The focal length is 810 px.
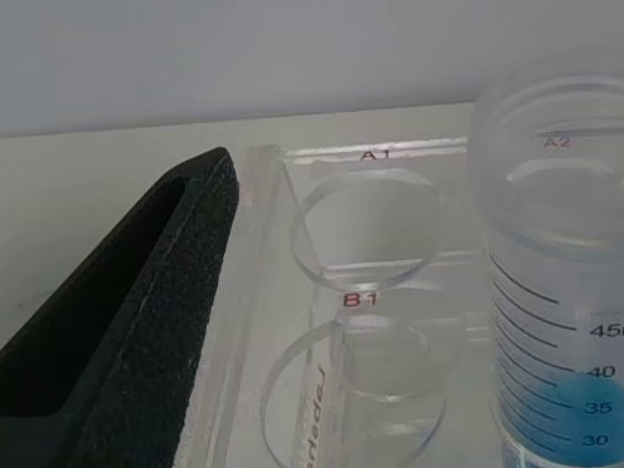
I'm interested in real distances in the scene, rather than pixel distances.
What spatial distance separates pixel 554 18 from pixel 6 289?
0.197 m

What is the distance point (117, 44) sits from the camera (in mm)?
287

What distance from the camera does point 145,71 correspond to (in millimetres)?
295

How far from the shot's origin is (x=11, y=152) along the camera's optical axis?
0.322 m

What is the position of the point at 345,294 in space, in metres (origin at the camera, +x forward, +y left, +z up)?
(0.231, -0.010, -0.017)

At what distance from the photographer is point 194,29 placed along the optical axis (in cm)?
27.9

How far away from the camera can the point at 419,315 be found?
0.224 metres

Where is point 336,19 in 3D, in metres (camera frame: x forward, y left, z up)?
(0.269, -0.009, 0.072)

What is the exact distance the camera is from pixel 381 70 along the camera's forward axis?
28.3cm

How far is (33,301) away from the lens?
0.899 ft

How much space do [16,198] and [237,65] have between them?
9.0 cm

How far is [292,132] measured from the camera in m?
0.298

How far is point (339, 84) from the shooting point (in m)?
0.290

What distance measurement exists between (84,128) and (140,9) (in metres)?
0.063

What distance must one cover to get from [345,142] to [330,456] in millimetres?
125

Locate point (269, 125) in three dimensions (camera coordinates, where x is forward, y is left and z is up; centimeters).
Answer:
(30.3, 1.4, 4.0)
